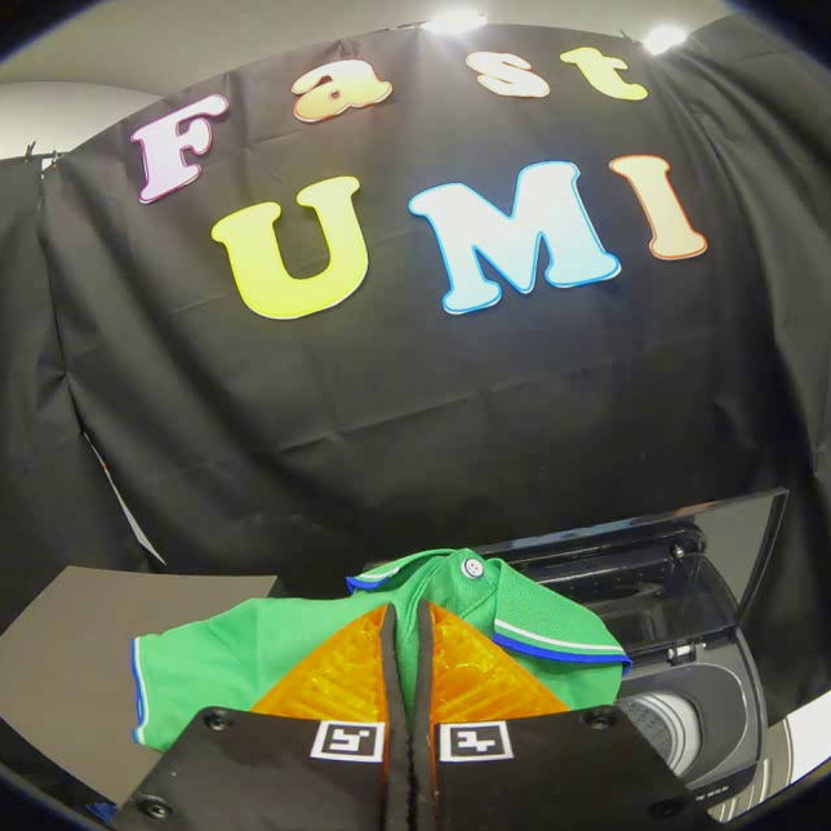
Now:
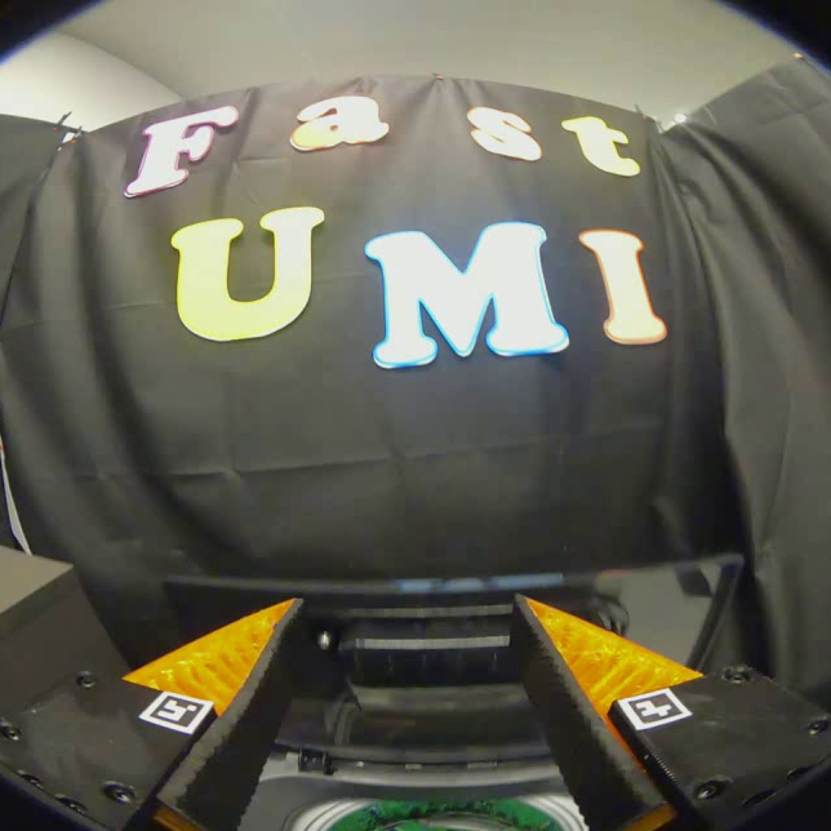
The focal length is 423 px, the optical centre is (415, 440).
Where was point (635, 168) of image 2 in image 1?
[642, 91]
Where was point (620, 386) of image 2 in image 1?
[672, 301]
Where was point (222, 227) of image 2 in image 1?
[259, 212]
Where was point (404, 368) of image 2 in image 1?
[474, 312]
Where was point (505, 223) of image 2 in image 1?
[538, 163]
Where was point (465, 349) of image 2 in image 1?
[526, 286]
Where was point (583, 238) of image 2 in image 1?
[613, 165]
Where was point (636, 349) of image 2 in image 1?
[682, 263]
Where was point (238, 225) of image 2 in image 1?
[274, 207]
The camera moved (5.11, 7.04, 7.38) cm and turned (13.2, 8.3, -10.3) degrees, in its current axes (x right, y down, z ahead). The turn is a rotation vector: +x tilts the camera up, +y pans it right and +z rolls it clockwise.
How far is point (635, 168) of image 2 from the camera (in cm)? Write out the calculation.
In image 1: (642, 91)
Lens distortion: too large to triangulate
Depth ≈ 76.2 cm
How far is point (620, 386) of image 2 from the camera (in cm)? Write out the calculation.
In image 1: (672, 301)
Lens distortion: too large to triangulate
Depth ≈ 76.4 cm
